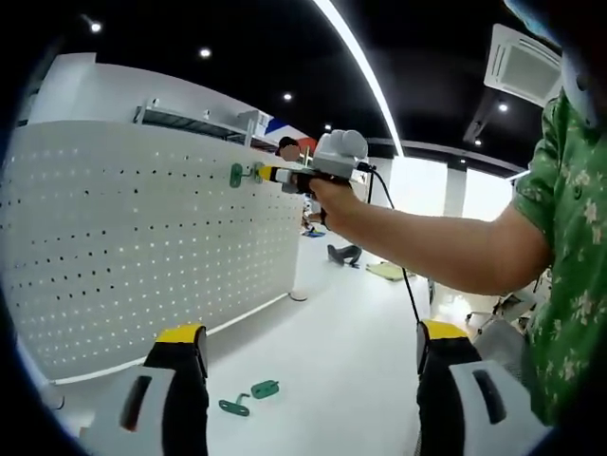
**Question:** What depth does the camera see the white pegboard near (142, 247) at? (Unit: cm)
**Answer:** around 21.0 centimetres

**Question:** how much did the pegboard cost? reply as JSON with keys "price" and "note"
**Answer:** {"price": null, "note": "can't tell the cost from a photo"}

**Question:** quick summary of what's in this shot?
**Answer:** A person in a green floral shirt holds a handheld device with yellow tips up to a green part on a white pegboard, with two more green parts lying on the white tabletop and a gripper's jaws in the foreground.

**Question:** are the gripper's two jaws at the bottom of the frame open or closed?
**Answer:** open, spread wide apart

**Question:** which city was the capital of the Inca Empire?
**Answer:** Cusco

